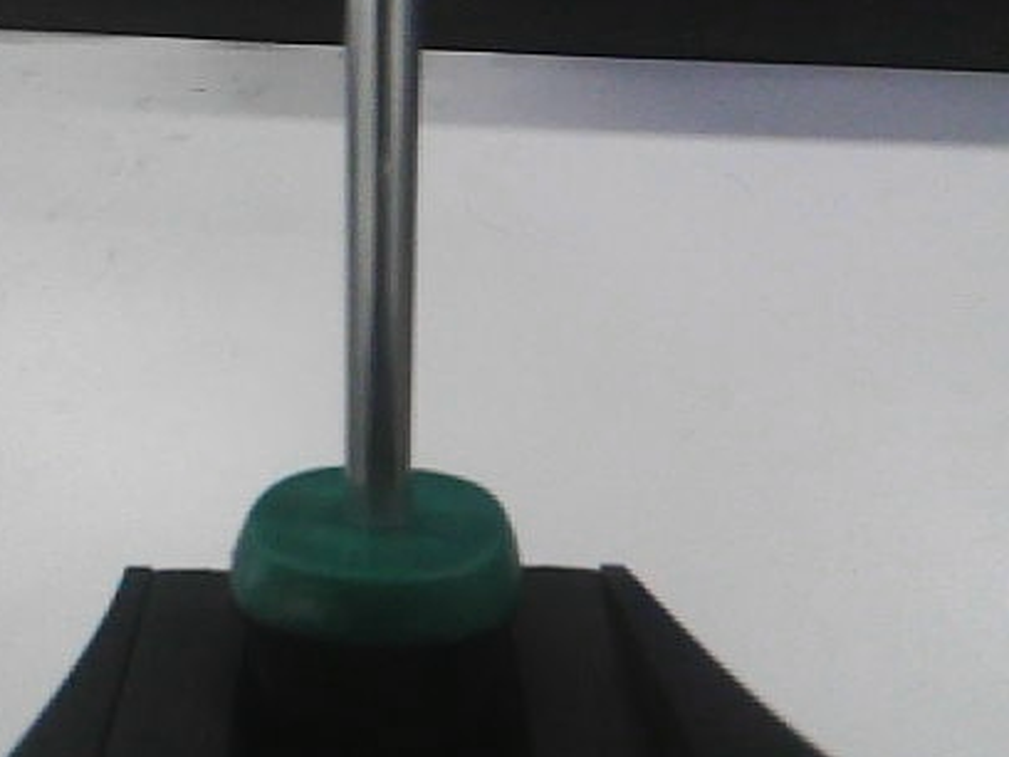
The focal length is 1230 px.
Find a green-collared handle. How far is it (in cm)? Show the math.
Pixel: (374, 552)
Endpoints: (236, 549), (520, 564)
Span in pixels = √((520 - 236)² + (564 - 549)²) = 284 px
Actual span ≈ 2.2 cm
Distance = focal length · actual span / span in pixels = 1230 · 2.2 / 284 = 9.5 cm
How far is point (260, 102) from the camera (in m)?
0.733
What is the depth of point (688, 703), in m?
0.086
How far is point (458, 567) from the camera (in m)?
0.091
